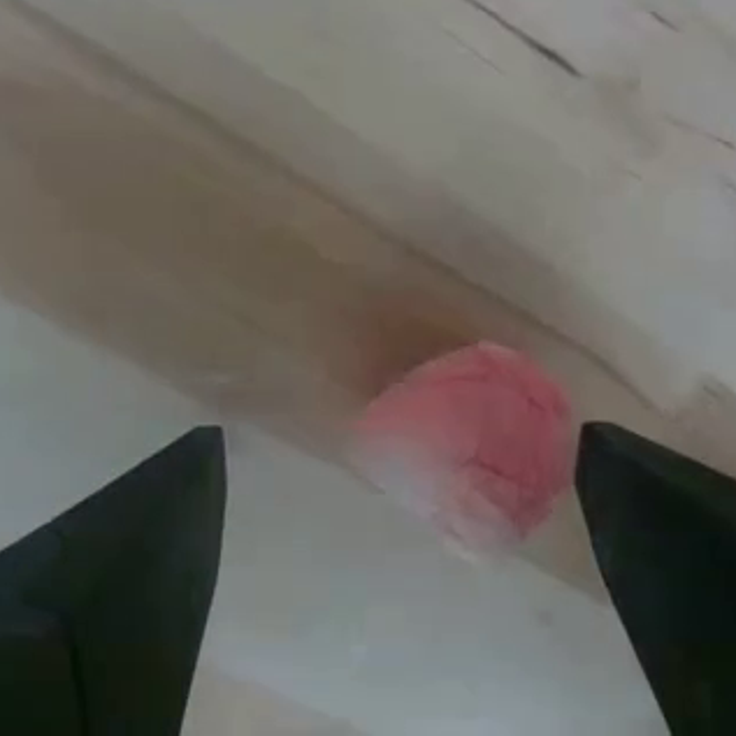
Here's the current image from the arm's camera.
> Ignore everything else; how wide is the small pink fruit seen at [472, 439]?
Around 2.8cm across.
> From the camera, how far is the small pink fruit seen at [472, 439]?
The small pink fruit seen at [472, 439] sits about 10.0cm away.
